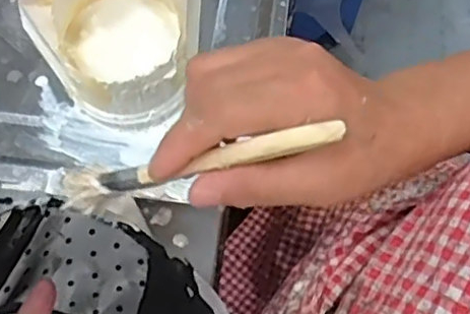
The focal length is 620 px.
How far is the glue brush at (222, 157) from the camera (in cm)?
28.4
